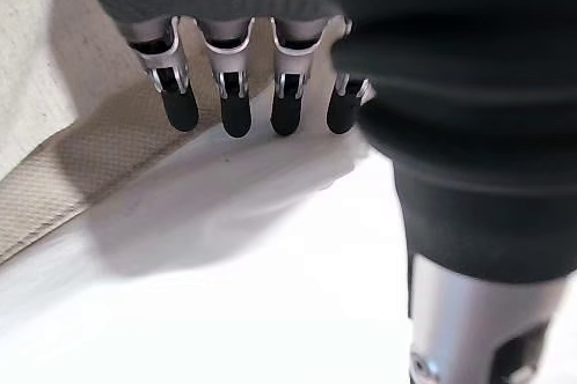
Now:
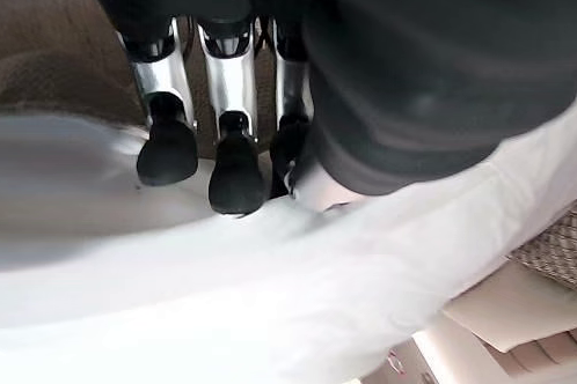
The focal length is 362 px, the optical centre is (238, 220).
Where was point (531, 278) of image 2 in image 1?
out of view
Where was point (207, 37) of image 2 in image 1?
on the gripper
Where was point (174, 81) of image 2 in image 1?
moved
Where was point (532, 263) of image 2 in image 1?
out of view
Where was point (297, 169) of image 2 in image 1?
on the gripper
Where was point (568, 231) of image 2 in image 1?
out of view
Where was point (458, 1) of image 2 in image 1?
on the gripper
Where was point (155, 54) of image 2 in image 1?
on the gripper
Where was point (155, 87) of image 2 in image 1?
moved
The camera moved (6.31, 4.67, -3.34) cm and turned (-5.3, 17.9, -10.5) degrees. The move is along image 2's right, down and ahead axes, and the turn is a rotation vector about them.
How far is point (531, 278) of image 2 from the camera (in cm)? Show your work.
In image 1: out of view, so can't triangulate
Depth ≈ 112.0 cm
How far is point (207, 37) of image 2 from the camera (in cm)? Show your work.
In image 1: it moves with the camera, so can't triangulate
Depth ≈ 11.1 cm
